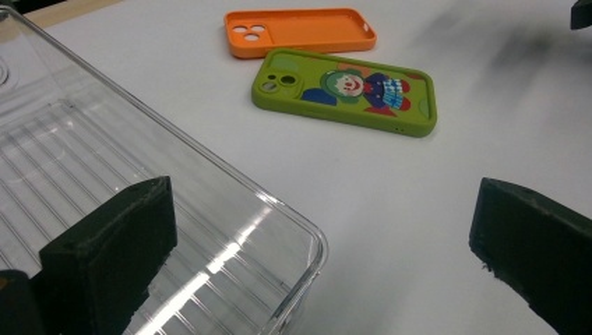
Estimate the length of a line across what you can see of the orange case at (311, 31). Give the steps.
Actual span ≈ 15.3 cm
Edges: (228, 35), (370, 29)
Apparent span = √((370 − 228)² + (35 − 29)²) = 142 px
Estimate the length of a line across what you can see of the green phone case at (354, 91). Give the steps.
Actual span ≈ 15.0 cm
Edges: (257, 74), (434, 106)
Apparent span = √((434 − 257)² + (106 − 74)²) = 180 px
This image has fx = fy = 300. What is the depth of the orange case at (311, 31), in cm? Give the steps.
Distance from the camera = focal length × actual span ÷ apparent span = 300 × 15.3 ÷ 142 = 32.3 cm
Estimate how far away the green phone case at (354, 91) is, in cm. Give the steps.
Distance from the camera = focal length × actual span ÷ apparent span = 300 × 15.0 ÷ 180 = 25.0 cm
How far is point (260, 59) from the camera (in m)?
0.294
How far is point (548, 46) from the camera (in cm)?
34.2
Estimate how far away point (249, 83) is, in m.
0.270
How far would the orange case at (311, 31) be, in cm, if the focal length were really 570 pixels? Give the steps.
Distance from the camera = focal length × actual span ÷ apparent span = 570 × 15.3 ÷ 142 = 61.4 cm
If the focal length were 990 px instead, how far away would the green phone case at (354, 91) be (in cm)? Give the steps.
Distance from the camera = focal length × actual span ÷ apparent span = 990 × 15.0 ÷ 180 = 82.5 cm
